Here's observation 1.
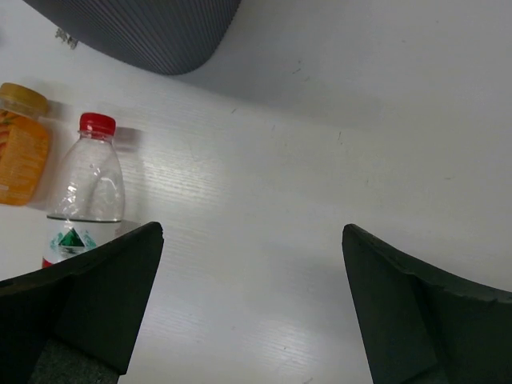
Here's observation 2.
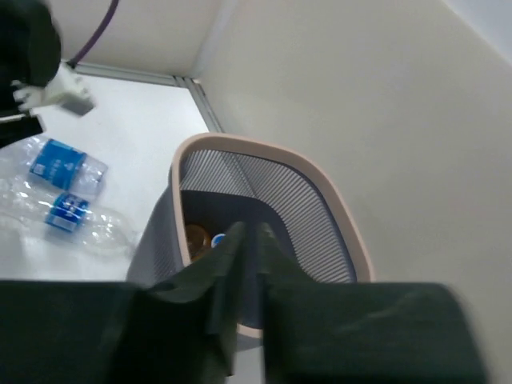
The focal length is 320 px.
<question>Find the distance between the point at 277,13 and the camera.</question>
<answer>73.4 cm</answer>
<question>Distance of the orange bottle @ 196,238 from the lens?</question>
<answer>52.1 cm</answer>
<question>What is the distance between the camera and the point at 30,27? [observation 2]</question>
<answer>24.2 cm</answer>
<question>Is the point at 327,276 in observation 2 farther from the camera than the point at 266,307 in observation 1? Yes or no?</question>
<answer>Yes</answer>
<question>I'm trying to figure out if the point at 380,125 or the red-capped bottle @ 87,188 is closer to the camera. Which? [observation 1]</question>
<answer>The red-capped bottle @ 87,188</answer>
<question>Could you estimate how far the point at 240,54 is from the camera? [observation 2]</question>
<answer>84.5 cm</answer>
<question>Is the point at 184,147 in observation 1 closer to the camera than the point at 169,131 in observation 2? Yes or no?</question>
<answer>Yes</answer>
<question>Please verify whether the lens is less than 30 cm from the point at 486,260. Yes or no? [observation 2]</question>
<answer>No</answer>
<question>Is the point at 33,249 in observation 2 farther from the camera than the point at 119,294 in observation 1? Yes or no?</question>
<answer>Yes</answer>
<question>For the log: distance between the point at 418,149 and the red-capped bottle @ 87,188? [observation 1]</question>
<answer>33.2 cm</answer>
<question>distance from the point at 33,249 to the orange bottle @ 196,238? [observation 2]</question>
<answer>24.8 cm</answer>
